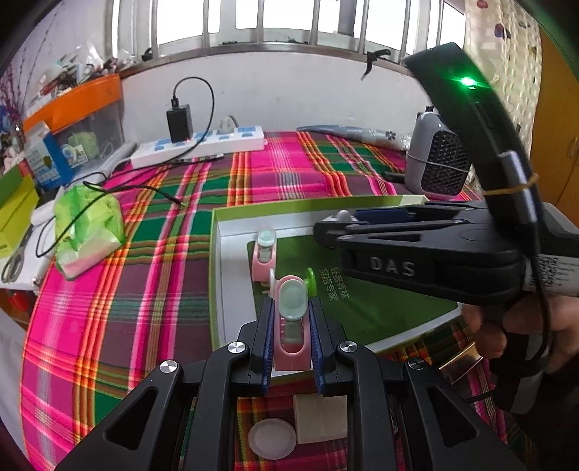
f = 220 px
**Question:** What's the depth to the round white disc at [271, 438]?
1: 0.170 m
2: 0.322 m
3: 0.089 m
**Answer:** 3

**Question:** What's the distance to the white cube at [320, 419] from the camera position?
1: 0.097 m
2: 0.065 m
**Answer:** 1

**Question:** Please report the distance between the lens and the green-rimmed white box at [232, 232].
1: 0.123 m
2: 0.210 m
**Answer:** 2

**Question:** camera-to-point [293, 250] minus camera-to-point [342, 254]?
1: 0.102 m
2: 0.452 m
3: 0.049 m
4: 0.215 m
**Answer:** 1

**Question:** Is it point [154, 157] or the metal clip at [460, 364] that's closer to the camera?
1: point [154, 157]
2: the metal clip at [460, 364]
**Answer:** 2

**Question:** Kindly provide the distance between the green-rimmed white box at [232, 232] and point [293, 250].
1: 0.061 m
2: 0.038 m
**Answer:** 1

